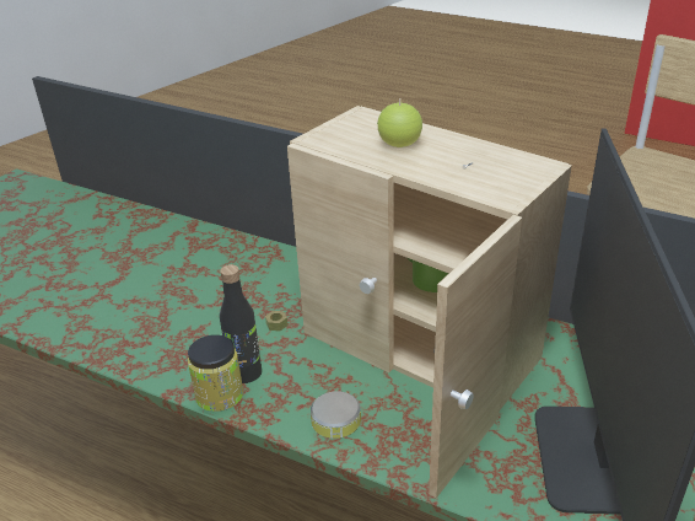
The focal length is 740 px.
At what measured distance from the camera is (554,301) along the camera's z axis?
5.308 feet

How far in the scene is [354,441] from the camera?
122.3 cm

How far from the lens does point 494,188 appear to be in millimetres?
1097

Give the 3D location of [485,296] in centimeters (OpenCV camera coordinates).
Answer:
(19.1, 5.0, 100.9)

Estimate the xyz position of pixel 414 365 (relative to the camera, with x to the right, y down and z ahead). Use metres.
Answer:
(0.124, 0.195, 1.355)

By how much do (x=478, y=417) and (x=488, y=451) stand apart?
78mm

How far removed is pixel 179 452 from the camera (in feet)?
6.808

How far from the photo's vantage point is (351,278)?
1296mm

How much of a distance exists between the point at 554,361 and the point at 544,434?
0.657 ft

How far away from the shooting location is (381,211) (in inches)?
46.27

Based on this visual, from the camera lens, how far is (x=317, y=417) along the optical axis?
1226 mm

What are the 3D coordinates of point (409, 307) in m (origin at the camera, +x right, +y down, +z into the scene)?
(0.109, 0.083, 1.288)

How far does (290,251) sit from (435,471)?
0.764 m

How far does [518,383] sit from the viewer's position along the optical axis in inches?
51.50

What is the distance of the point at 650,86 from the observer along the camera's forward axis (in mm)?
2427

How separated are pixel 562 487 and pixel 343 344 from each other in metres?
0.489
